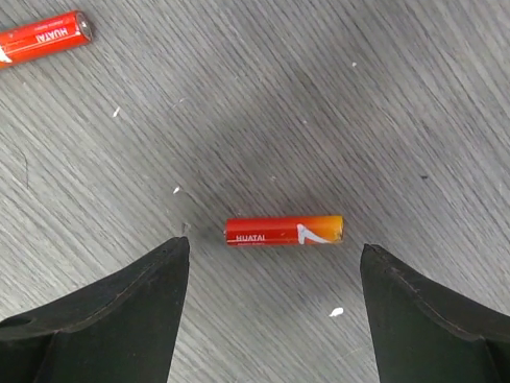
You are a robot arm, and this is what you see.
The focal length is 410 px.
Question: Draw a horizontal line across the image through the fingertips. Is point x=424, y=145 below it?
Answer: No.

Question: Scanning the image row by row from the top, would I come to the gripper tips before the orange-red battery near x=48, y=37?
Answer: No.

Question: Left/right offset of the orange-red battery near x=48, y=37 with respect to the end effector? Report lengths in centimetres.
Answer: 7.1 centimetres to the left, roughly.

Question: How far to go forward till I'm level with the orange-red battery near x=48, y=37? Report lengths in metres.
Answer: 0.040 metres.

